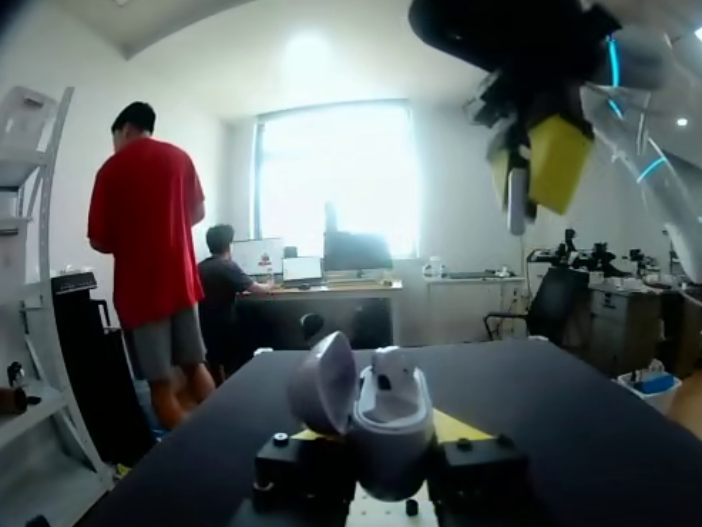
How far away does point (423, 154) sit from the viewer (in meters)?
2.73

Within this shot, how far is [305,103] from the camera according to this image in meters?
2.78

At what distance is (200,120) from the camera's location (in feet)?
8.09

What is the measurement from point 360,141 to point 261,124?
3.834 feet

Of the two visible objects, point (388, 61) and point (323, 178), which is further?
point (323, 178)

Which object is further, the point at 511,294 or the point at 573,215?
the point at 573,215

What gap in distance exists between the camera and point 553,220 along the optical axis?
2.53m

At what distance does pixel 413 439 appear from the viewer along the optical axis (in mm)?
77

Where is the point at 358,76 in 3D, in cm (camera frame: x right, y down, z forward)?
(0.6, -170.3, 233.7)

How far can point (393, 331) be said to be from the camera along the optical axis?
86.15 inches

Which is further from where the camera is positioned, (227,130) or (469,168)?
(227,130)

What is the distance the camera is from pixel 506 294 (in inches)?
87.40

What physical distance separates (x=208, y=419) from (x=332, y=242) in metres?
2.19

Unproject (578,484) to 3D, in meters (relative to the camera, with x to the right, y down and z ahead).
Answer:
(0.201, 0.196, 0.153)

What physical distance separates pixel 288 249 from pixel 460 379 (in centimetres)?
243.5

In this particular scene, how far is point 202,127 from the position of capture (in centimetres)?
253.2

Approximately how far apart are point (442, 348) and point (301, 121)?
9.747 ft

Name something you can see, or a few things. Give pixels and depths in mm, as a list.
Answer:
- case [392,428]: 78 mm
